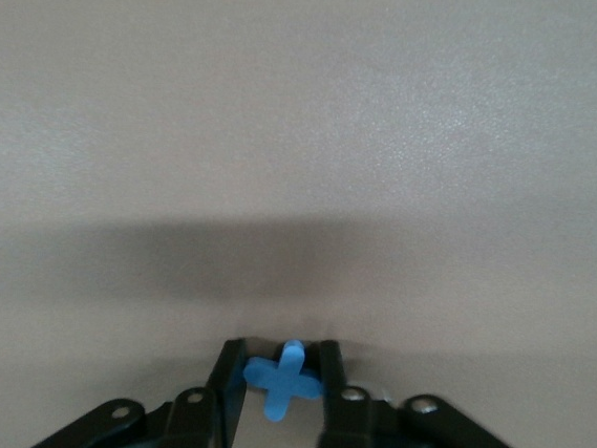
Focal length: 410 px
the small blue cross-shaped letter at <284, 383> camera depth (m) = 0.15
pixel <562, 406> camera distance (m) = 0.15
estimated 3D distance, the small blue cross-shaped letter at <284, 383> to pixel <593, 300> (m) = 0.12
